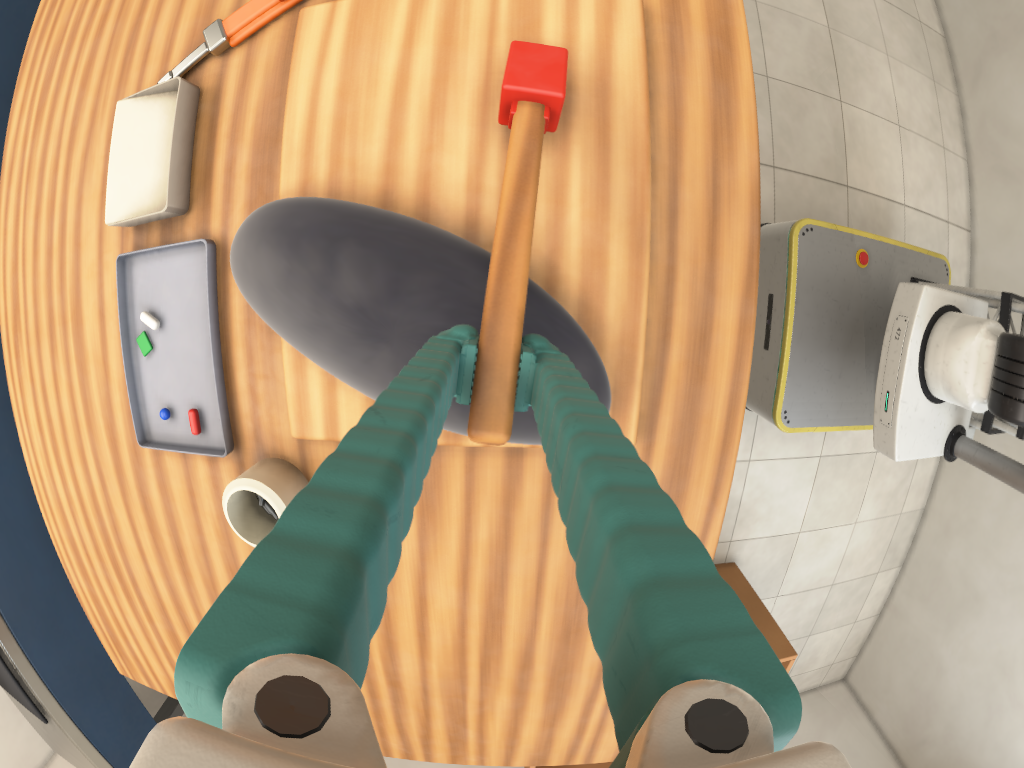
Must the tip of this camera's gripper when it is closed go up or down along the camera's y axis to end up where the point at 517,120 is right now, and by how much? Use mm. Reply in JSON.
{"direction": "up", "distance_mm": 193}

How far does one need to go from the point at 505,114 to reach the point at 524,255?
0.153m

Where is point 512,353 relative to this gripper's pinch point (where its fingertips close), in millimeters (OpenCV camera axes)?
(11, -6, -35)

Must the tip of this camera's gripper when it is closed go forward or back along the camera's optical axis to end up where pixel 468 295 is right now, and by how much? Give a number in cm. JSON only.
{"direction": "forward", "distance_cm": 5.5}

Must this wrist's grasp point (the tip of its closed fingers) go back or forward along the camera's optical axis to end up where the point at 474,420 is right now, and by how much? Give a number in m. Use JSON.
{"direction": "back", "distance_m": 0.046}

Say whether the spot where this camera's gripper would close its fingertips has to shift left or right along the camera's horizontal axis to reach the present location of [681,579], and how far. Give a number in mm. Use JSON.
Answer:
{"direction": "right", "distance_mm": 45}

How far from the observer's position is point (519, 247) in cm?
28.3

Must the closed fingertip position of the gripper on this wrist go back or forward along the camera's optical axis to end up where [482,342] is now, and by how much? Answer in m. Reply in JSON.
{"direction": "back", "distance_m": 0.034}

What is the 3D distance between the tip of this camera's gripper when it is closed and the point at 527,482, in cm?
22.7

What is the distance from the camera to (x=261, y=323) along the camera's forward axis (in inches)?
17.65

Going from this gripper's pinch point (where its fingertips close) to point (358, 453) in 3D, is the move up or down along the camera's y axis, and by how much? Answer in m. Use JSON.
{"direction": "down", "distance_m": 0.031}

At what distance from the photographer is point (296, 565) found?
0.068m

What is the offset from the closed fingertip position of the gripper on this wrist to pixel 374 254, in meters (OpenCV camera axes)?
(-0.102, -0.095, 0.047)

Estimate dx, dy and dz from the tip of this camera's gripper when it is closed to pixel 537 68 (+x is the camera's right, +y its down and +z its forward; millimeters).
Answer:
(32, -250, 8)

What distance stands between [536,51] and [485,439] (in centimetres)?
32.7

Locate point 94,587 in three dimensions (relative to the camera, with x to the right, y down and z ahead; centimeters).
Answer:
(-85.4, 41.6, 56.8)

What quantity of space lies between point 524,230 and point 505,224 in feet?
0.044

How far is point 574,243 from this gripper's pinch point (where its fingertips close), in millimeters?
174

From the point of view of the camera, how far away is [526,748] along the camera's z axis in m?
0.628

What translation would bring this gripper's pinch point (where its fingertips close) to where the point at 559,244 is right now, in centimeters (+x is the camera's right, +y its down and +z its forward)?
(5.6, -11.9, 10.5)
